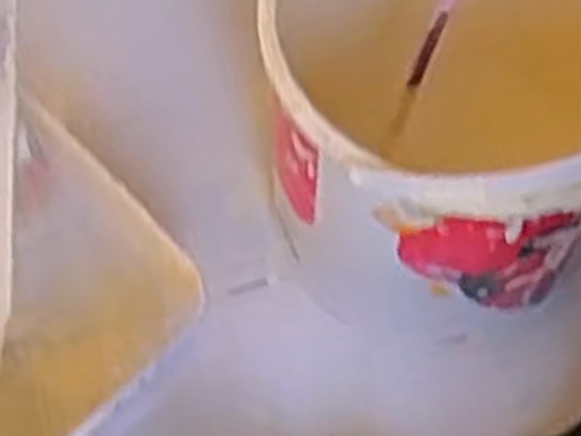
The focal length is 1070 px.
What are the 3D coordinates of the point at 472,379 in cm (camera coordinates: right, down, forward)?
(9.3, 8.3, 56.4)

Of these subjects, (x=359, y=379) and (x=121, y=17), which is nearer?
(x=359, y=379)

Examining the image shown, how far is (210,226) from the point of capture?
1.987ft

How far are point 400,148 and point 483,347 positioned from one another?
12.9 centimetres

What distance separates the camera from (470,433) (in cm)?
55.3

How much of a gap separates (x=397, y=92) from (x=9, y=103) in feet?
0.757

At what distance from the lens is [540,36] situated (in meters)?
0.616

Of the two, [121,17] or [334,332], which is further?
[121,17]

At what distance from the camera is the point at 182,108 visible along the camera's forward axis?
2.109 ft

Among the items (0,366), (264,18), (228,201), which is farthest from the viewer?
(228,201)

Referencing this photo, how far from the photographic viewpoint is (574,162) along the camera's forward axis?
382 mm

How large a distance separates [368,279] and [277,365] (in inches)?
2.69

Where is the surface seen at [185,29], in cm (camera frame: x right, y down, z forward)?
(-6.6, -11.9, 67.3)

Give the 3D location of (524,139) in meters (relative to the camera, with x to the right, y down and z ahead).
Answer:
(0.136, -0.046, 0.641)

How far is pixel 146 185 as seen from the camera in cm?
61.2

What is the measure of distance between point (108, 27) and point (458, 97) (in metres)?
0.216

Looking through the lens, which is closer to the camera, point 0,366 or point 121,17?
point 0,366

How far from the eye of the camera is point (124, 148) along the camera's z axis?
61.8 centimetres

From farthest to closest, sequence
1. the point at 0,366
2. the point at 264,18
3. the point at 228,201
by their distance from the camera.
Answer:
the point at 228,201 > the point at 0,366 > the point at 264,18

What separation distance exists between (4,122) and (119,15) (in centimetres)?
15.8

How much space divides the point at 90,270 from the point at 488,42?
256 mm

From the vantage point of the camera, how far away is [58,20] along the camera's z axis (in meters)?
0.644

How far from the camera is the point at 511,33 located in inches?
24.10
